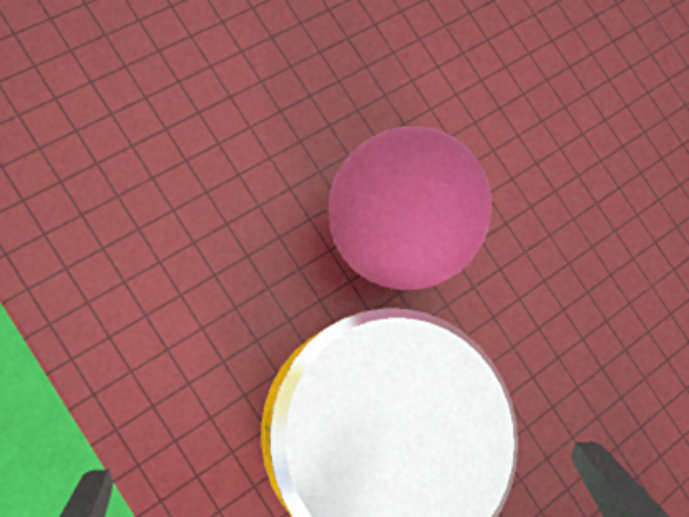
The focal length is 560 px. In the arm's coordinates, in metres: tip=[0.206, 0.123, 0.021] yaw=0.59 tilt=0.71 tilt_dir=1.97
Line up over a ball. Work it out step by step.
Ball: at (409, 208)
Where the gripper would land if lowered straight down: (288, 440)
Error right in the image ≈ 0.038 m
Error up in the image ≈ 0.069 m
Image right, in the arm's axes = (cos(yaw), sin(yaw)) = (cos(0.59), sin(0.59)) = (0.831, 0.556)
Image up, in the arm's axes = (-sin(yaw), cos(yaw)) = (-0.556, 0.831)
Move = error right × image right + error up × image up = 0.038 × (0.831, 0.556) + 0.069 × (-0.556, 0.831) = (-0.007, 0.078) m
Goal = tip + move = (0.206, 0.123) + (-0.007, 0.078) = (0.199, 0.201) m
Length of the move = √((-0.007)² + 0.078²) = 0.078 m
Lined up before moving (within 0.02 m)? 0.078 ≥ 0.02, so no
